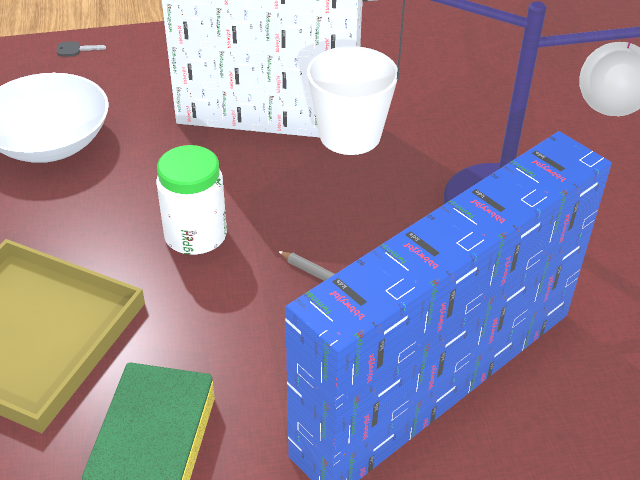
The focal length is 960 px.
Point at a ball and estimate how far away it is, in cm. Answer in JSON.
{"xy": [612, 79], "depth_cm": 83.8}
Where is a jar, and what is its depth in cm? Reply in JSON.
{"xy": [191, 199], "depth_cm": 87.9}
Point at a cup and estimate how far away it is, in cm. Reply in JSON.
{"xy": [351, 114], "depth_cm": 88.4}
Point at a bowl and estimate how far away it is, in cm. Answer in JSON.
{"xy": [49, 116], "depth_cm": 108.2}
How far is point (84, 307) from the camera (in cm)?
88.2
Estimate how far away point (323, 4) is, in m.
0.949
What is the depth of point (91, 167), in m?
1.028
